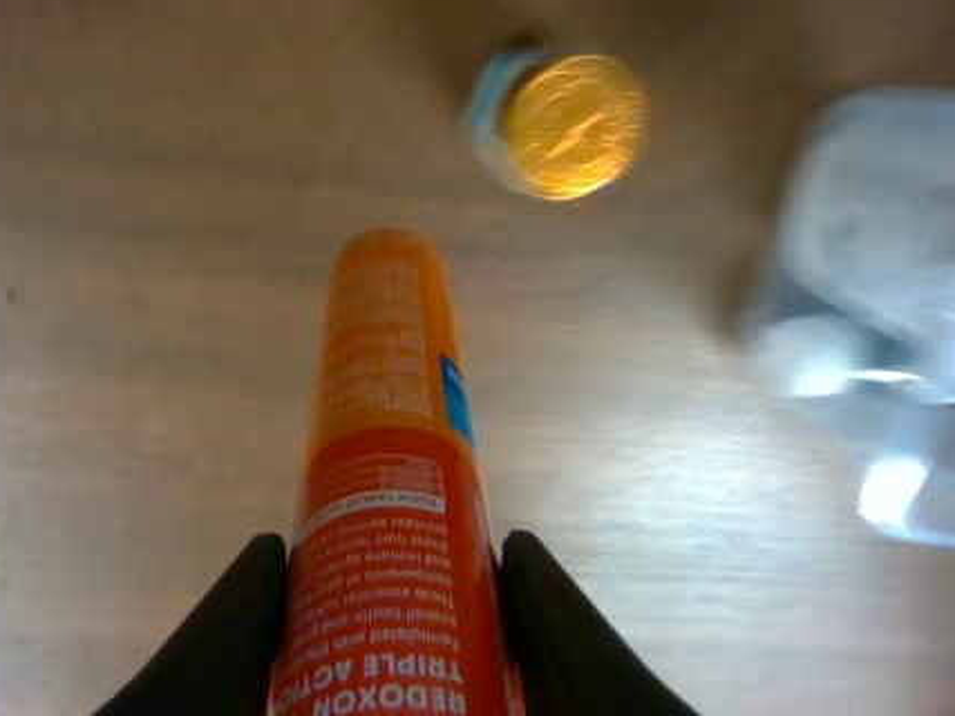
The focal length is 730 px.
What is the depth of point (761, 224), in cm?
27.8
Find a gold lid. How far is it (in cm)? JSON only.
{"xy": [575, 108], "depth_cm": 20.3}
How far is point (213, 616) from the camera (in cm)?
7.1
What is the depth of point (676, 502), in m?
0.321
